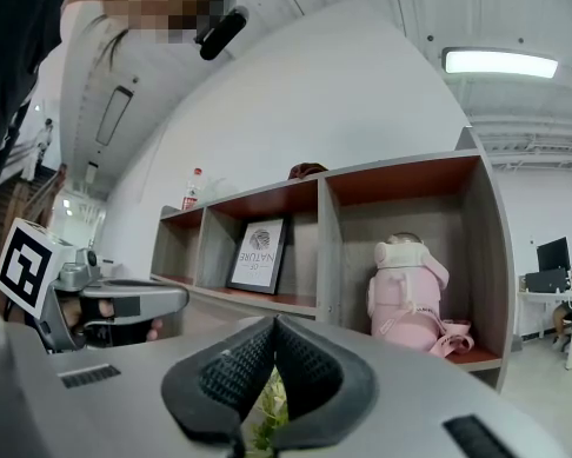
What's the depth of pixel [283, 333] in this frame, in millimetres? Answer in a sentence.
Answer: Relative to the camera, pixel [283, 333] sits at a depth of 95 millimeters.
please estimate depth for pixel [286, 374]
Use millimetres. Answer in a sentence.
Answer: The scene depth at pixel [286, 374] is 88 millimeters.
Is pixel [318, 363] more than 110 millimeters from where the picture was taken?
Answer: no
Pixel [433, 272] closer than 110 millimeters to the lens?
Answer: no
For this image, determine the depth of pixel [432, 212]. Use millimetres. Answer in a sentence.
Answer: Pixel [432, 212] sits 310 millimeters from the camera.
